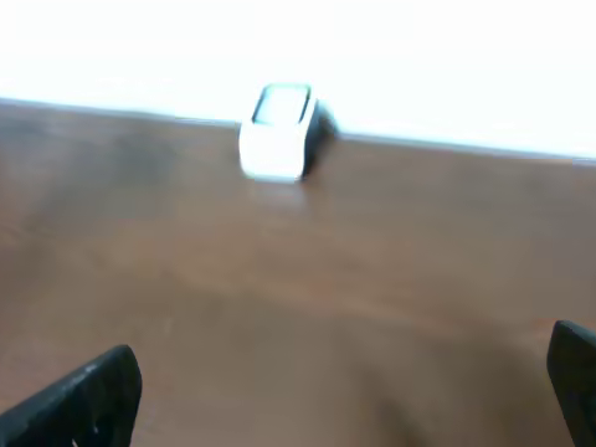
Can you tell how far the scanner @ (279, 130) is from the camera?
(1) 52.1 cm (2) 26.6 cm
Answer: 1
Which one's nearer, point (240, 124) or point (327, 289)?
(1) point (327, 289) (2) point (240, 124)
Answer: 1
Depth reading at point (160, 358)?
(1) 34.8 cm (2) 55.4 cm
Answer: 1
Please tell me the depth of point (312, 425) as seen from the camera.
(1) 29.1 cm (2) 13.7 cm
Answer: 1
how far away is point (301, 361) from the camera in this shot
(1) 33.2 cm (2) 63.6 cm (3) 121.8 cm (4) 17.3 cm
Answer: 1
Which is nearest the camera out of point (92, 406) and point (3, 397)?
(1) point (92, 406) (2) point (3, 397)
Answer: 1
